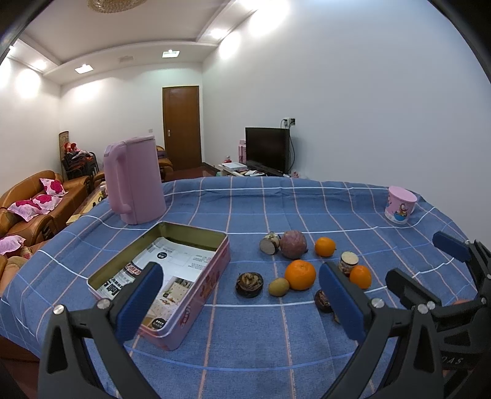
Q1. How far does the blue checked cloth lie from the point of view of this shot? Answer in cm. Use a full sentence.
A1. Relative to the camera, the blue checked cloth sits at a depth of 16.7 cm.

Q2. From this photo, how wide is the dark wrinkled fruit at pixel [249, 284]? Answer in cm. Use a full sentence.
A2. The dark wrinkled fruit at pixel [249, 284] measures 3.8 cm across.

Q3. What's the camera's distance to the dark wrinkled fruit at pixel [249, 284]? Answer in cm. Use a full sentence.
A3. The z-distance from the camera to the dark wrinkled fruit at pixel [249, 284] is 23.9 cm.

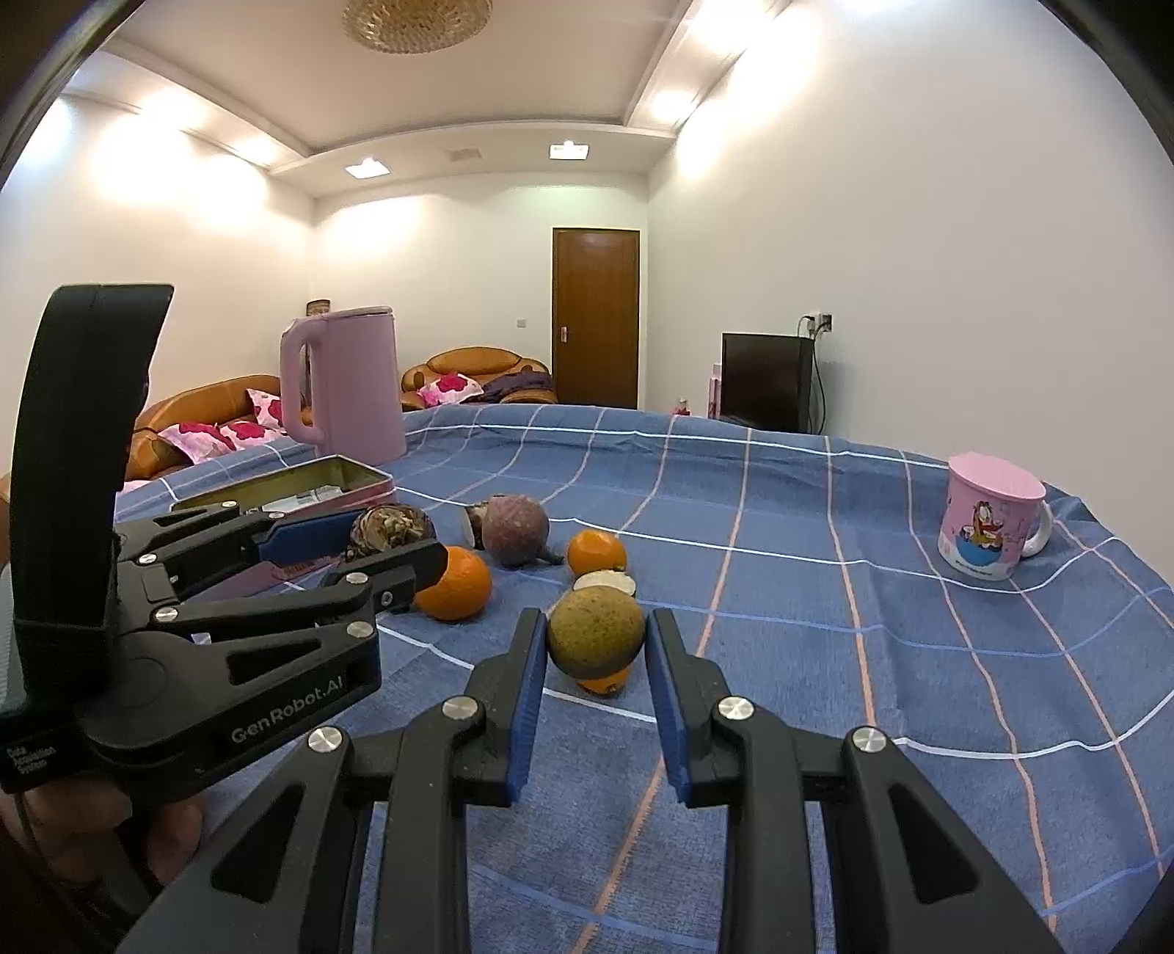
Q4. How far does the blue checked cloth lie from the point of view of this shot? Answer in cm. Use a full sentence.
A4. Relative to the camera, the blue checked cloth sits at a depth of 31.7 cm.

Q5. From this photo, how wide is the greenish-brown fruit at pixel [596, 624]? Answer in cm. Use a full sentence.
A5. The greenish-brown fruit at pixel [596, 624] measures 2.4 cm across.

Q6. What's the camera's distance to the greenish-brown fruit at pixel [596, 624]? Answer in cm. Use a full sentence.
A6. The z-distance from the camera to the greenish-brown fruit at pixel [596, 624] is 10.7 cm.

